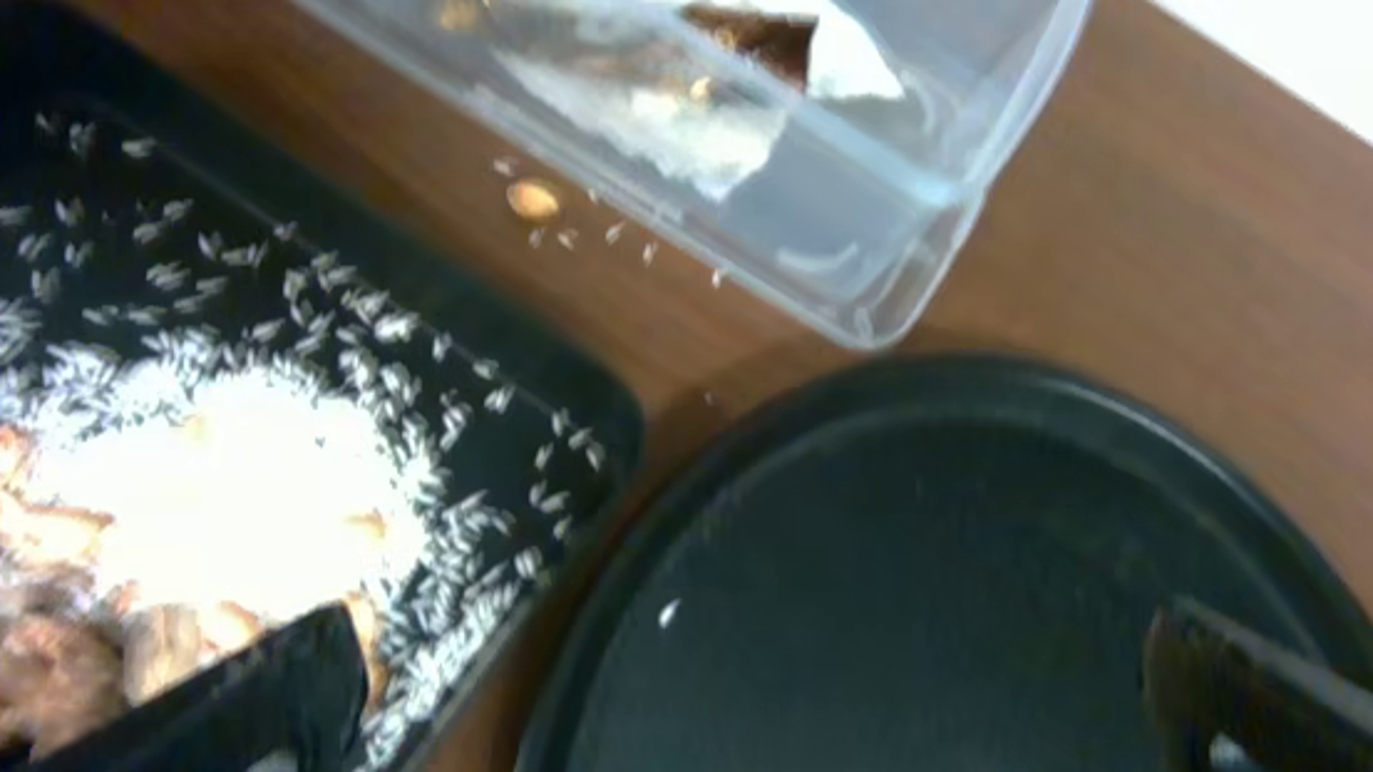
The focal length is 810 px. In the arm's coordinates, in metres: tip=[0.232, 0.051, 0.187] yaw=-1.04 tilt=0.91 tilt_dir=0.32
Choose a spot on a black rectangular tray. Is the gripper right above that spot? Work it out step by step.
Black rectangular tray: pixel (93, 132)
Going straight down, the gripper lands at: (603, 692)
Offset right in the picture ≈ -0.204 m
Offset up in the picture ≈ 0.188 m
Picture right, in the arm's axes = (cos(yaw), sin(yaw)) = (cos(-1.04), sin(-1.04)) = (0.506, -0.862)
Picture up, in the arm's axes = (-sin(yaw), cos(yaw)) = (0.862, 0.506)
Move = offset right * picture right + offset up * picture up = -0.204 * (0.506, -0.862) + 0.188 * (0.862, 0.506) = (0.059, 0.271) m
Goal = tip + move = (0.232, 0.051) + (0.059, 0.271) = (0.291, 0.322) m
Distance to move = sqrt(0.059^2 + 0.271^2) = 0.277 m
Lined up (within 0.02 m)? 0.277 >= 0.02, so no
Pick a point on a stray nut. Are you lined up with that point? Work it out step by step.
Stray nut: pixel (535, 199)
Going straight down, the gripper lands at: (603, 692)
Offset right in the picture ≈ -0.045 m
Offset up in the picture ≈ 0.191 m
Picture right, in the arm's axes = (cos(yaw), sin(yaw)) = (cos(-1.04), sin(-1.04)) = (0.506, -0.862)
Picture up, in the arm's axes = (-sin(yaw), cos(yaw)) = (0.862, 0.506)
Move = offset right * picture right + offset up * picture up = -0.045 * (0.506, -0.862) + 0.191 * (0.862, 0.506) = (0.142, 0.135) m
Goal = tip + move = (0.232, 0.051) + (0.142, 0.135) = (0.374, 0.186) m
Distance to move = sqrt(0.142^2 + 0.135^2) = 0.196 m
Lined up (within 0.02 m)? 0.196 >= 0.02, so no
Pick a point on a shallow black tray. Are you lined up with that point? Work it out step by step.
Shallow black tray: pixel (887, 584)
Going straight down, the gripper lands at: (603, 692)
Offset right in the picture ≈ 0.106 m
Offset up in the picture ≈ 0.040 m
Picture right, in the arm's axes = (cos(yaw), sin(yaw)) = (cos(-1.04), sin(-1.04)) = (0.506, -0.862)
Picture up, in the arm's axes = (-sin(yaw), cos(yaw)) = (0.862, 0.506)
Move = offset right * picture right + offset up * picture up = 0.106 * (0.506, -0.862) + 0.040 * (0.862, 0.506) = (0.088, -0.071) m
Goal = tip + move = (0.232, 0.051) + (0.088, -0.071) = (0.320, -0.020) m
Distance to move = sqrt(0.088^2 + (-0.071)^2) = 0.113 m
Lined up (within 0.02 m)? 0.113 >= 0.02, so no
